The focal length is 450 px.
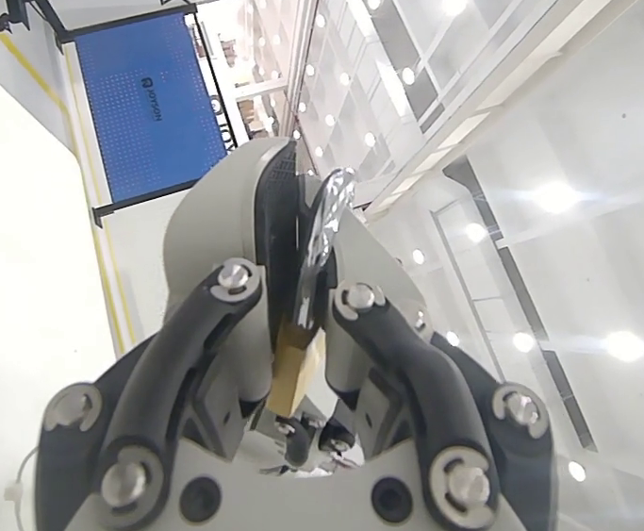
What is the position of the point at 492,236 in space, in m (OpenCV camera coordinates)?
(2.954, -0.506, 7.904)

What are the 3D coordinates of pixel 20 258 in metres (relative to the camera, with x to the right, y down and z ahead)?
(-0.311, -0.004, 0.451)

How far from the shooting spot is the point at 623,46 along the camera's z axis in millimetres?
5472

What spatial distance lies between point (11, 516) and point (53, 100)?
327.2cm

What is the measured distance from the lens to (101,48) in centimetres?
329.1

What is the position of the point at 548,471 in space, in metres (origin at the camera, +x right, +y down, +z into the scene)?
(0.035, 0.032, 0.076)

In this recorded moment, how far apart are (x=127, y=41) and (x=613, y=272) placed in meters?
6.892

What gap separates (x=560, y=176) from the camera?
6777 mm

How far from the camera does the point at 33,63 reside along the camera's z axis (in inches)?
103.15

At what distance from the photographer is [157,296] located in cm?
334.5

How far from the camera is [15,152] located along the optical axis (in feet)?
1.589

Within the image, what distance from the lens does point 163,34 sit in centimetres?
336.8

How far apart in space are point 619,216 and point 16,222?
737.3 centimetres

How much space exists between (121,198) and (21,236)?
3.057m

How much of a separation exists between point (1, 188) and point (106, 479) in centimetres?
49.0

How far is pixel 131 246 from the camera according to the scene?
3.305m

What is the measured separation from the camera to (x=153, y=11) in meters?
3.314

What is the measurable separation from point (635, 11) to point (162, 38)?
226.47 inches
